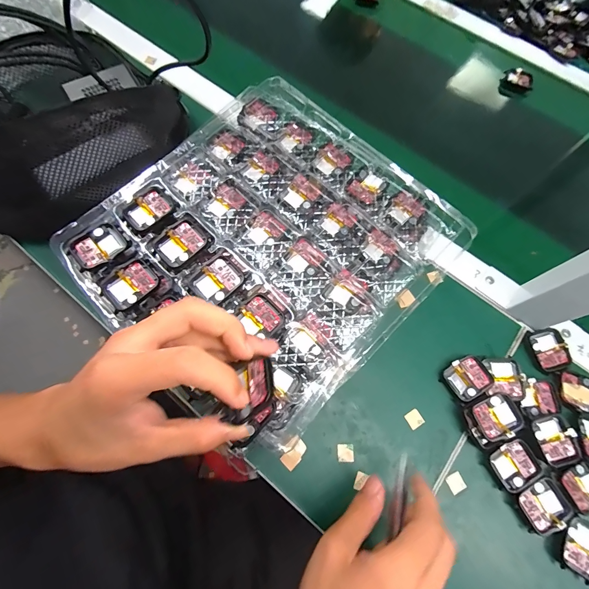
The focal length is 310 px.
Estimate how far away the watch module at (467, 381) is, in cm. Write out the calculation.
Edge pixels: (454, 360), (480, 396)
Real size ≈ 4.6 cm
Size in pixels = √((480 - 454)² + (396 - 360)²) = 44 px
Distance = focal length × real size / size in pixels = 310 × 4.6 / 44 = 32.4 cm
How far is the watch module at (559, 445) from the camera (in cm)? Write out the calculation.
Edge pixels: (548, 415), (568, 465)
Real size ≈ 5.2 cm
Size in pixels = √((568 - 548)² + (465 - 415)²) = 54 px
Distance = focal length × real size / size in pixels = 310 × 5.2 / 54 = 29.9 cm
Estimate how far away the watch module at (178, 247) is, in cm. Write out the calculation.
Edge pixels: (161, 260), (201, 226)
Real size ≈ 4.8 cm
Size in pixels = √((201 - 161)² + (260 - 226)²) = 52 px
Distance = focal length × real size / size in pixels = 310 × 4.8 / 52 = 28.6 cm
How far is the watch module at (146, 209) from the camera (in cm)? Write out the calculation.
Edge pixels: (129, 224), (167, 196)
Real size ≈ 4.6 cm
Size in pixels = √((167 - 129)² + (224 - 196)²) = 47 px
Distance = focal length × real size / size in pixels = 310 × 4.6 / 47 = 30.3 cm
